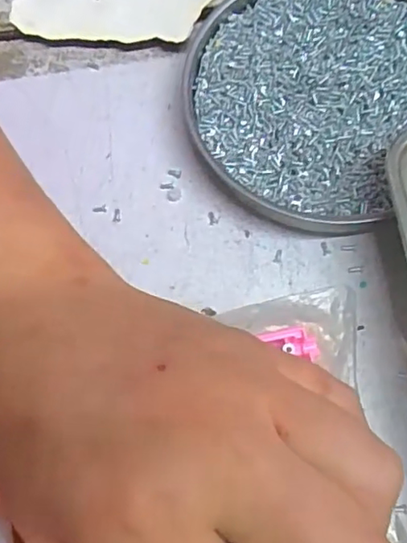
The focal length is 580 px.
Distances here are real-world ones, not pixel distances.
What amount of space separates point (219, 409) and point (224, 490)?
18 millimetres

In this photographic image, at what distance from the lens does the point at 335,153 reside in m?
0.27

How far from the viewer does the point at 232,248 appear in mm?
270

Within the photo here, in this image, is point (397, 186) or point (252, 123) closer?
point (397, 186)

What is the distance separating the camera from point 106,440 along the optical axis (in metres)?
0.14

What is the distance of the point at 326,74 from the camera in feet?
0.92

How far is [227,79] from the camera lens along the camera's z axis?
27.9 cm

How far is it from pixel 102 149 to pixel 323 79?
0.12 meters

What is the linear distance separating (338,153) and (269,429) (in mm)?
165

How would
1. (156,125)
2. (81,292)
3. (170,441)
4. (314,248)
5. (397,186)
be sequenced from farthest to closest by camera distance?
(156,125) → (314,248) → (397,186) → (81,292) → (170,441)

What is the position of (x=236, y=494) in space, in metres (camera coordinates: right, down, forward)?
(0.008, 0.050, 0.133)

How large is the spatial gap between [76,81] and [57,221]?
139 mm

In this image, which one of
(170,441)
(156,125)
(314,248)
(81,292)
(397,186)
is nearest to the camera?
(170,441)

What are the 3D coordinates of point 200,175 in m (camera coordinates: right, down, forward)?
(-0.001, -0.047, 0.281)

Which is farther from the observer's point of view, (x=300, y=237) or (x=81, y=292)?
(x=300, y=237)

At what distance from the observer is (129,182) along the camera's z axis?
0.28 metres

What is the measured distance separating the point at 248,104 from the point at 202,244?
2.85 inches

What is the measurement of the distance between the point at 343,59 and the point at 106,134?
0.12 meters

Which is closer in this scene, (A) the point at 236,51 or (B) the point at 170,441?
(B) the point at 170,441

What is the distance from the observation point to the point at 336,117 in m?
0.28

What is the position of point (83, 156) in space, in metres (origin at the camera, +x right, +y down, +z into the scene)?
(-0.060, -0.058, 0.288)

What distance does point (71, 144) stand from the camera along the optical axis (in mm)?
291

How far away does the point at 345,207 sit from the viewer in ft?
0.85
